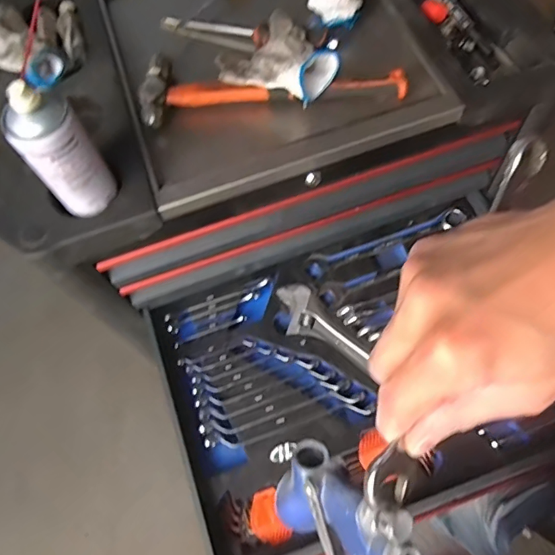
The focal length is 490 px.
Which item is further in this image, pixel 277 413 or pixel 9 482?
pixel 9 482

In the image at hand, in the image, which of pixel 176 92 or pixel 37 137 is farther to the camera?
pixel 176 92

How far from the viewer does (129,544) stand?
1.330m

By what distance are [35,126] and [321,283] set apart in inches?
18.79

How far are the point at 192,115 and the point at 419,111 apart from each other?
0.919ft

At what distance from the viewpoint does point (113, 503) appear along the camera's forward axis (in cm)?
136.8

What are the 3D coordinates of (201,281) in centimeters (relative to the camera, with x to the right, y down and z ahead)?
(-11.9, 0.6, 76.0)

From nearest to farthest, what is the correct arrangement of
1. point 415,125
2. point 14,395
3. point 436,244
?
point 436,244 < point 415,125 < point 14,395

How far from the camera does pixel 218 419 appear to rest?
28.11 inches

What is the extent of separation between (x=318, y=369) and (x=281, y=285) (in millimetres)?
146

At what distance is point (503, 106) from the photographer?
1.947 ft

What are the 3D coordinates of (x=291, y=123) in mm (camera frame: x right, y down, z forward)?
(18, -197, 621)

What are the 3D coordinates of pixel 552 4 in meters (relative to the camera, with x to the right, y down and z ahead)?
(1.075, -1.064, 1.904)

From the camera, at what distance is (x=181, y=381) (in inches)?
28.82

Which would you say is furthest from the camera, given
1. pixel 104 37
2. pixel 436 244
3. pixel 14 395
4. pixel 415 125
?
pixel 14 395

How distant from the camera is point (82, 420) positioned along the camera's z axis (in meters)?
1.488

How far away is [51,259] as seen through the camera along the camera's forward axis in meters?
0.547

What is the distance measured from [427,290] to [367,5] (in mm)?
609

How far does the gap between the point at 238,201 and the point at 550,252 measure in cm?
45.2

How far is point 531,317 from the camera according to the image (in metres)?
0.179

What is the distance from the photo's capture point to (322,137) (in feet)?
1.931

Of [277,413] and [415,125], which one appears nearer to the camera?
[415,125]

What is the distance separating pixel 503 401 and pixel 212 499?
1.838 ft
